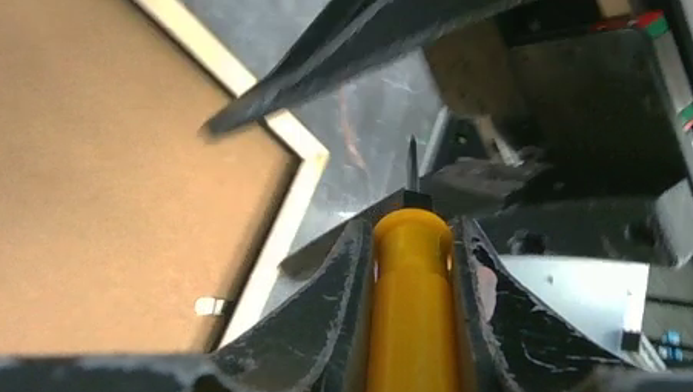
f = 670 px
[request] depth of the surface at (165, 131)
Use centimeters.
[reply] Approximately 33.0 cm.
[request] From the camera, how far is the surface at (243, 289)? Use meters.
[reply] The depth is 0.367 m.
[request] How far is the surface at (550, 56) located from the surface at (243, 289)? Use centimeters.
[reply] Around 23.9 cm, point to point.
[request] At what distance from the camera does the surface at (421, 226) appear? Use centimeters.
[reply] Roughly 13.4 cm.
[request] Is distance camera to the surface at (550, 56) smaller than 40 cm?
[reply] Yes
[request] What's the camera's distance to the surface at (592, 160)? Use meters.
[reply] Around 0.179 m.
